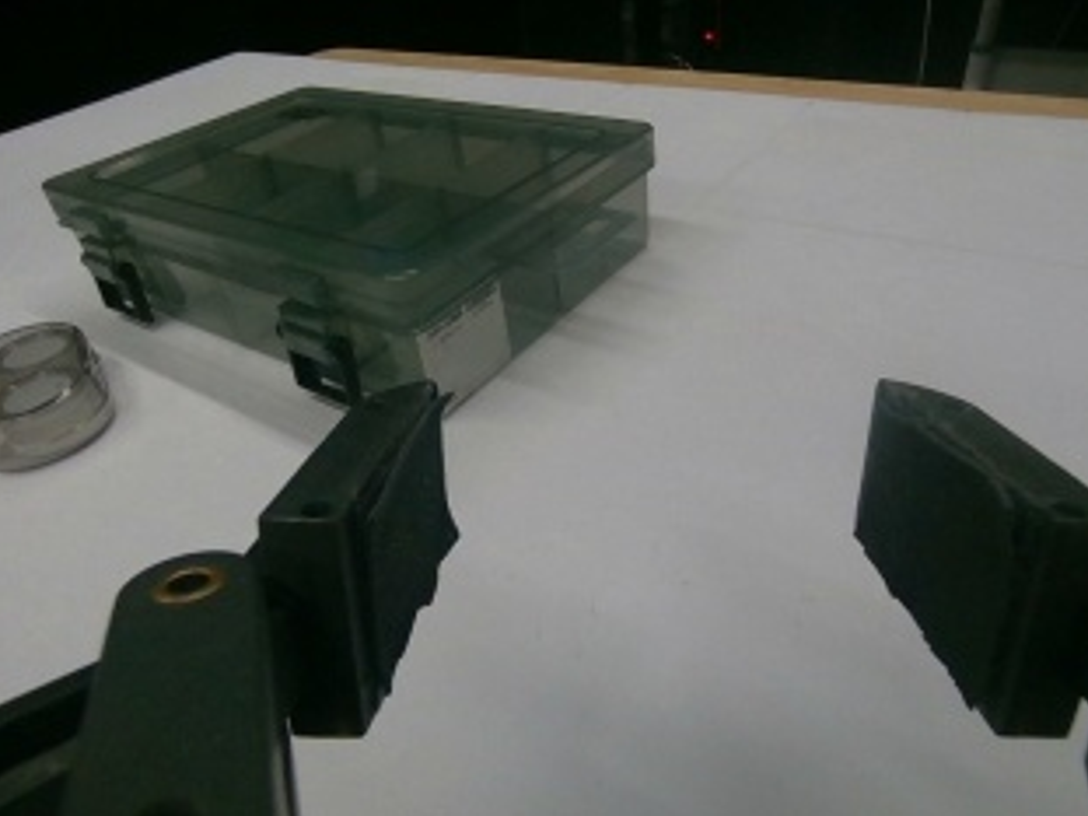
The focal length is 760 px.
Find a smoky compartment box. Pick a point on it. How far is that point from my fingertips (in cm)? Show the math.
Where the fingertips would meet: at (653, 460), depth ≈ 11.2 cm
Smoky compartment box: at (498, 197), depth ≈ 23.3 cm
Forward = object depth − fingertip depth = 23.3 − 11.2 = 12.1 cm
Right of the fingertips ≈ -3.8 cm
Down from the fingertips ≈ -7.3 cm
Distance = √(forward² + right² + down²) = √(12.1² + (-3.8)² + (-7.3)²) = 14.6 cm
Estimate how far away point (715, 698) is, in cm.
15.1
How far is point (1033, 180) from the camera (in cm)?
31.7
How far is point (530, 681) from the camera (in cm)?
15.8
